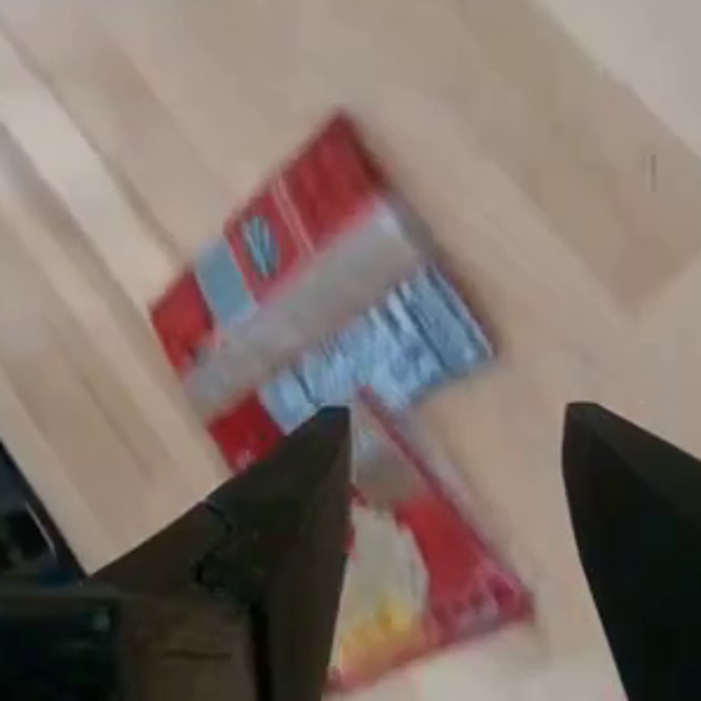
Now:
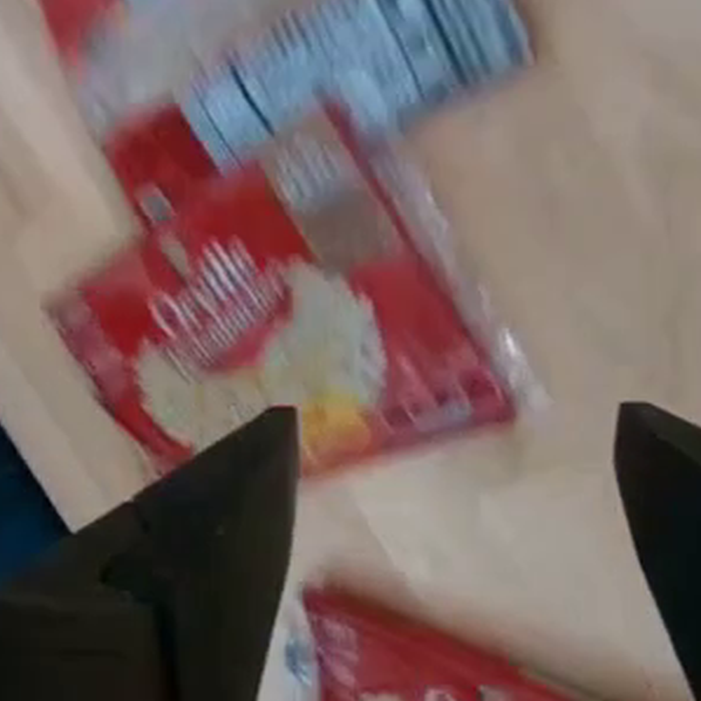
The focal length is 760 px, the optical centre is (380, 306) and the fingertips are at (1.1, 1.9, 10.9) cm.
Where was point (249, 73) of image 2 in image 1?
[306, 374]
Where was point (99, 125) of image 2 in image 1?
[205, 412]
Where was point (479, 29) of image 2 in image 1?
[456, 340]
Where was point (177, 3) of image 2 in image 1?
[252, 327]
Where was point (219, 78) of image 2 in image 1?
[286, 378]
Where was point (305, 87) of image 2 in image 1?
[346, 383]
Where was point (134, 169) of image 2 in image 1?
[231, 442]
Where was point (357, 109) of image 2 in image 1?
[383, 396]
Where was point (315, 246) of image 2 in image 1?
[366, 493]
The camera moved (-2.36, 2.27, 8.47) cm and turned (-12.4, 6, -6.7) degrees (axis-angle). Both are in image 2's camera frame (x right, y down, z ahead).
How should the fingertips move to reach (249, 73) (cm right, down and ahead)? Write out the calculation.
In image 1: (306, 374)
Lens distortion: small
With the camera's turn undone = (306, 374) rotated by (12.4, -6, 6.7) degrees = (226, 195)
Parallax in y = 195 - 73 = 122 px
Pixels from centre = 195 - 306 = -111 px
Depth = (focal length * move down - pixels from centre * move ahead) / parallax = (760 * 2.27 - (-111) * 8.47) / 122 = (1725.2 - (-940.17)) / 122 = 2665.37 / 122 = 21.8 cm
Right of the camera = (x - centre x) * depth / focal length = (249 - 380) * 21.8 / 760 = -3.8 cm
Down from the camera = (y - centre y) * depth / focal length = (73 - 306) * 21.8 / 760 = -6.7 cm
Offset = (right, down, depth) - fingertips = (-3.8, -6.7, 21.8) - (1.1, 1.9, 10.9) = (-4.9, -8.6, 10.9) cm
If I closed now, would that point be between the fingertips? no
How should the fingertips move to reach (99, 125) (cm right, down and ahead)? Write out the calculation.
In image 1: (205, 412)
Lens distortion: small
With the camera's turn undone = (205, 412) rotated by (12.4, -6, 6.7) degrees = (118, 221)
Parallax in y = 221 - 125 = 96 px
Pixels from centre = 221 - 306 = -85 px
Depth = (focal length * move down - pixels from centre * move ahead) / parallax = (760 * 2.27 - (-85) * 8.47) / 96 = (1725.2 - (-719.95)) / 96 = 2445.15 / 96 = 25.5 cm
Right of the camera = (x - centre x) * depth / focal length = (99 - 380) * 25.5 / 760 = -9.4 cm
Down from the camera = (y - centre y) * depth / focal length = (125 - 306) * 25.5 / 760 = -6.1 cm
Offset = (right, down, depth) - fingertips = (-9.4, -6.1, 25.5) - (1.1, 1.9, 10.9) = (-10.5, -8.0, 14.6) cm
If I closed now, would that point be between the fingertips? no
